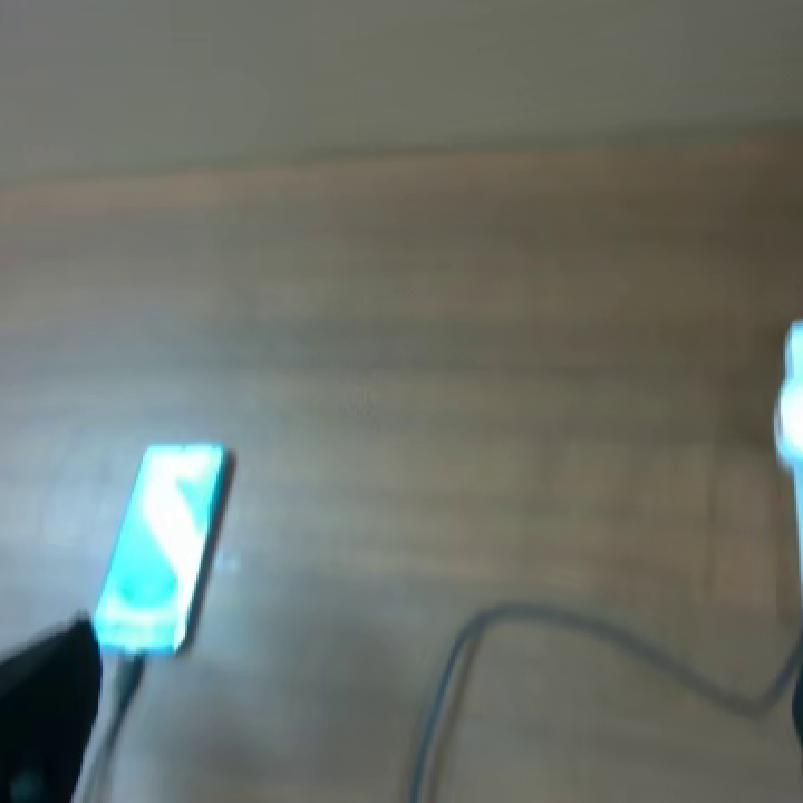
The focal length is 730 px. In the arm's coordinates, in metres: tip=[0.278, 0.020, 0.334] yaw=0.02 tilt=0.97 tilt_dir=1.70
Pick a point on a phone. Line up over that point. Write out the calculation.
Phone: at (150, 601)
Spot straight below the gripper: (550, 787)
Gap right in the picture ≈ -0.258 m
Gap up in the picture ≈ 0.110 m
Picture right, in the arm's axes = (cos(yaw), sin(yaw)) = (cos(0.02), sin(0.02)) = (1.000, 0.020)
Picture up, in the arm's axes = (-sin(yaw), cos(yaw)) = (-0.020, 1.000)
Move = gap right * picture right + gap up * picture up = -0.258 * (1.000, 0.020) + 0.110 * (-0.020, 1.000) = (-0.260, 0.105) m
Goal = tip + move = (0.278, 0.020) + (-0.260, 0.105) = (0.018, 0.125) m
Length of the move = sqrt((-0.260)^2 + 0.105^2) = 0.280 m
Already lined up (within 0.02 m)? 0.280 >= 0.02, so no
